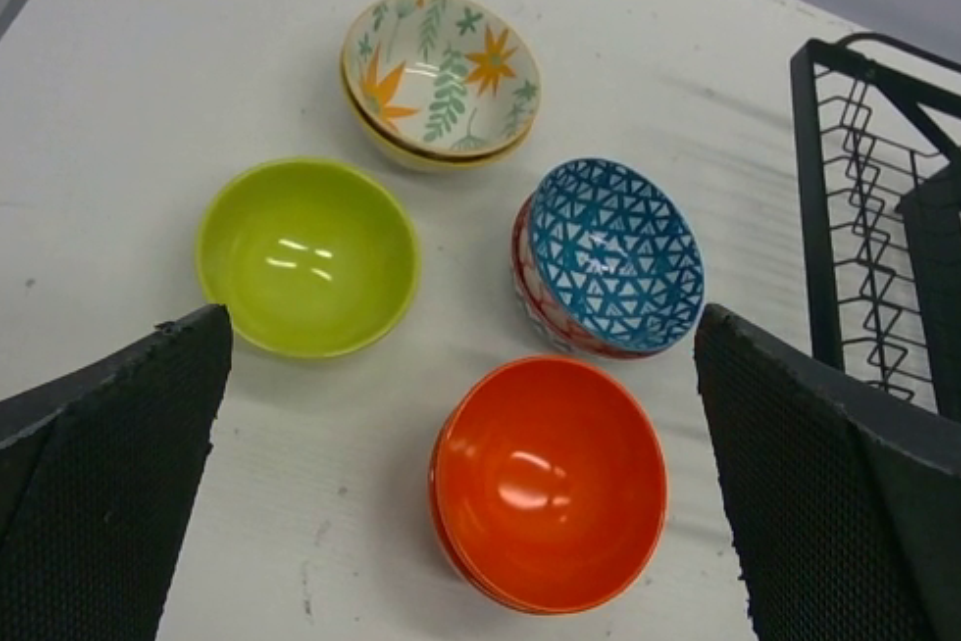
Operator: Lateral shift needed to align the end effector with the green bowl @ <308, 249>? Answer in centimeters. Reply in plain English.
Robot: The TCP must translate sideways to align with the green bowl @ <308, 249>, by 9.3cm left.
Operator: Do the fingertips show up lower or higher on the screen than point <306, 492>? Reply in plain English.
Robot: The fingertips are higher in the frame.
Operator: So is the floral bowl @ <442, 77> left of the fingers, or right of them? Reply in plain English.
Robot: The side of the gripper that the floral bowl @ <442, 77> is on is the left.
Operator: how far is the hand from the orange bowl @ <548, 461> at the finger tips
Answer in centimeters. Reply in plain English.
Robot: The separation between the fingertips and the orange bowl @ <548, 461> measures 26.1cm.
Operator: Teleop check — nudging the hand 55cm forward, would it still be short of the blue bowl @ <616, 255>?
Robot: Nope
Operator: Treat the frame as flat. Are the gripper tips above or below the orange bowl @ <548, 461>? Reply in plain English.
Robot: The gripper tips appear above the orange bowl @ <548, 461> in the frame.
